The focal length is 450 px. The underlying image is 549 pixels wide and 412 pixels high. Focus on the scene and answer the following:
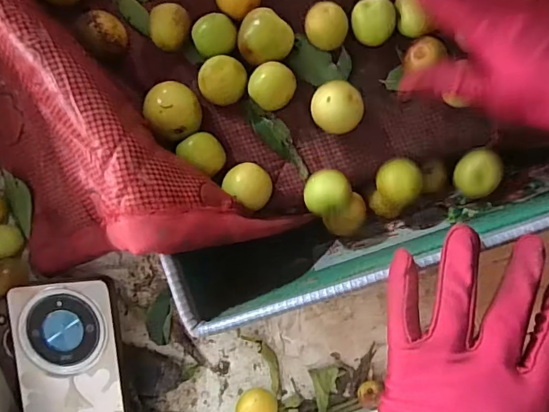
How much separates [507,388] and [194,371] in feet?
0.81

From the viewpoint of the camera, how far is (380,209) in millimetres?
371

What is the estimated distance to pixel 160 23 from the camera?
1.123 feet

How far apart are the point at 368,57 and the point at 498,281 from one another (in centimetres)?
19.4

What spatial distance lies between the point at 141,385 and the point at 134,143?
20.2 cm

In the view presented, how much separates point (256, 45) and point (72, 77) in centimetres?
12.5

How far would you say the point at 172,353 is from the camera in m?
0.38

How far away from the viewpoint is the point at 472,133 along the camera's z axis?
348 mm

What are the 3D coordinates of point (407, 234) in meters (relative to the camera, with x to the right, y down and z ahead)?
(0.107, 0.022, 0.353)

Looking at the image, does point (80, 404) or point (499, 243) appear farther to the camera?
point (80, 404)

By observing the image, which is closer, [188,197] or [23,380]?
[188,197]

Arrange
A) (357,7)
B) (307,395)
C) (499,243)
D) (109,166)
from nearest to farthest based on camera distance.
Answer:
(499,243) → (109,166) → (357,7) → (307,395)

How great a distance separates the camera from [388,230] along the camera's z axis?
366 millimetres

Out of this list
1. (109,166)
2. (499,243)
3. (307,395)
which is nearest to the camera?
(499,243)

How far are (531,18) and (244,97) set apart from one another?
19.8 cm

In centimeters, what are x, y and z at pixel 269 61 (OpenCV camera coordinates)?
(-0.3, -10.7, 34.0)

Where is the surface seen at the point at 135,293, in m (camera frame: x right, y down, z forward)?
(-0.114, 0.073, 0.383)

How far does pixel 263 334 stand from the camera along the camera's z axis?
14.49 inches

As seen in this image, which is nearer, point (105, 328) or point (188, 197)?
point (188, 197)

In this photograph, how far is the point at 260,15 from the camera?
1.092 ft

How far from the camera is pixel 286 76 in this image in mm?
336

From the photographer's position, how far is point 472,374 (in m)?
0.23

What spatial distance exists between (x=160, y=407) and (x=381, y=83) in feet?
1.04
